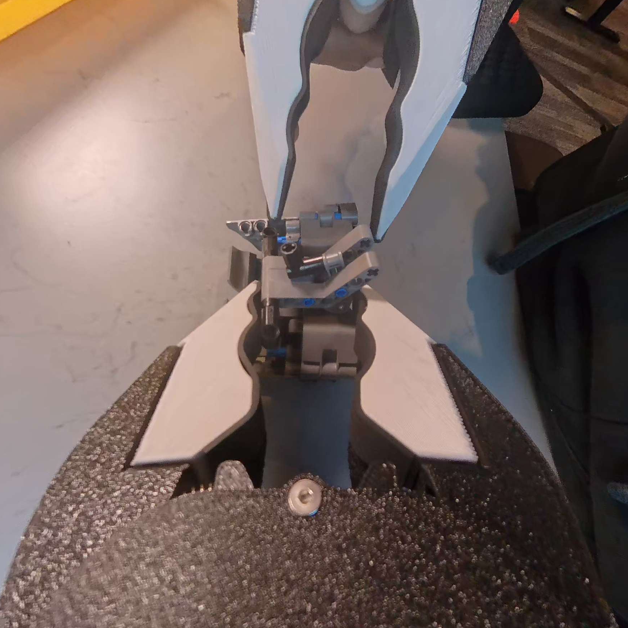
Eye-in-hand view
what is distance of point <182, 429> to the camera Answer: About 6.8 cm.
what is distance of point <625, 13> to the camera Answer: About 255.3 cm.
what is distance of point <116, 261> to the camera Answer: About 15.3 cm.
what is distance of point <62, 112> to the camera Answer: About 16.9 cm.
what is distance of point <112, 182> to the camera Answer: About 16.5 cm.
